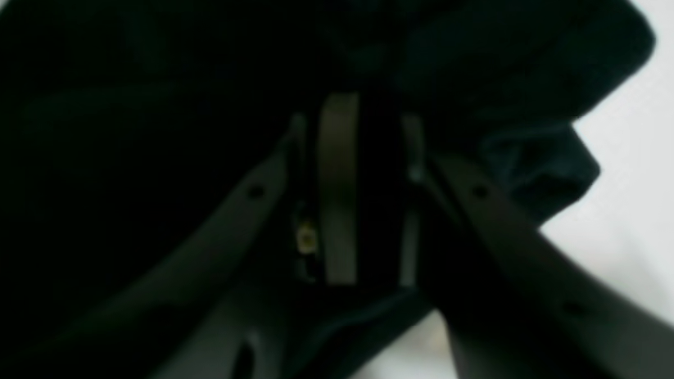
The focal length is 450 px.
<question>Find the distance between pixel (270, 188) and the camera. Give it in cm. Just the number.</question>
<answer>8.6</answer>
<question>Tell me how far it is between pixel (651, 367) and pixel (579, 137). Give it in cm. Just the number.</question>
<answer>8.9</answer>
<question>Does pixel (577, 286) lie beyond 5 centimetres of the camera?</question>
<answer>yes</answer>
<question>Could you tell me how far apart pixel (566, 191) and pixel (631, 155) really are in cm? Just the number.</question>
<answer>2.3</answer>
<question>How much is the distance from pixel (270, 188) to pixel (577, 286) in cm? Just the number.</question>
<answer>5.4</answer>
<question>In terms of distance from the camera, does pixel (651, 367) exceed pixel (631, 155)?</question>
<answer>no</answer>
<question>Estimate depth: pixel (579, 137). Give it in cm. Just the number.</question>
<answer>12.1</answer>
